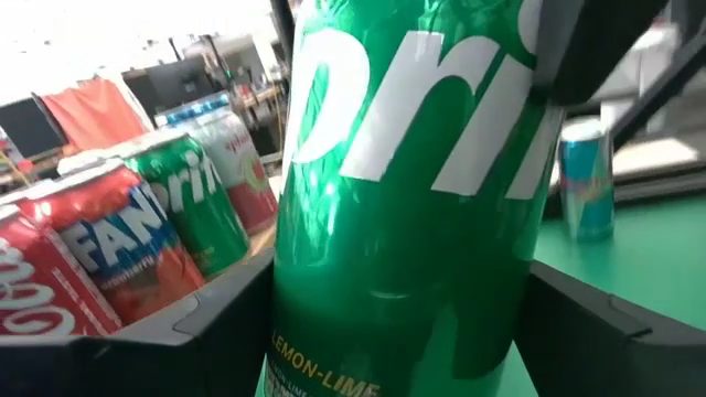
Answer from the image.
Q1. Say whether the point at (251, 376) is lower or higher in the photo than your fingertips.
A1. The point at (251, 376) is lower in the photo.

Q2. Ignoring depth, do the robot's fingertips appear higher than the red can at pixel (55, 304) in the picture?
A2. Yes.

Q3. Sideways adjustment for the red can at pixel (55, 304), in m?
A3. The lateral move that lines the hand up with the red can at pixel (55, 304) is 0.155 metres to the left.

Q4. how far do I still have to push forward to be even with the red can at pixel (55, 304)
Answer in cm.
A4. Only counting the approach direction, the red can at pixel (55, 304) is forward of the fingertip plane by 4.6 centimetres.

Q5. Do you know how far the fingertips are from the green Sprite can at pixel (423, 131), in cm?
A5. The green Sprite can at pixel (423, 131) is located 5.6 centimetres from the end effector's fingertips.

